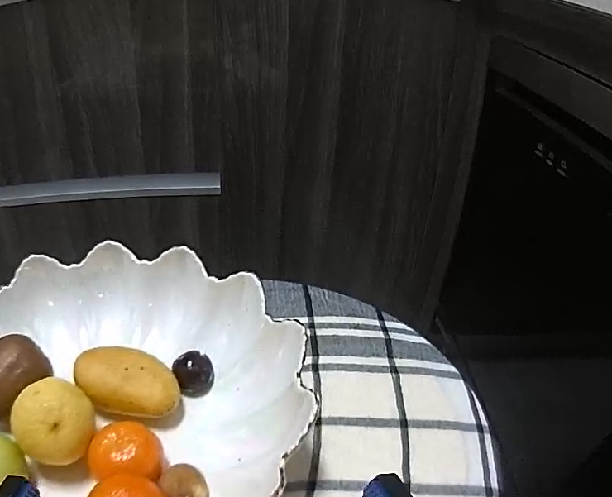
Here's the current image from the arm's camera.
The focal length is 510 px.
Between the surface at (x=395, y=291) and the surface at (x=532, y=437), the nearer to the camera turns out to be the surface at (x=532, y=437).
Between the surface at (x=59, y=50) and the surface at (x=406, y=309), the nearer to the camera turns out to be the surface at (x=59, y=50).
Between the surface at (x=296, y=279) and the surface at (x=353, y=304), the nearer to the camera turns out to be the surface at (x=353, y=304).
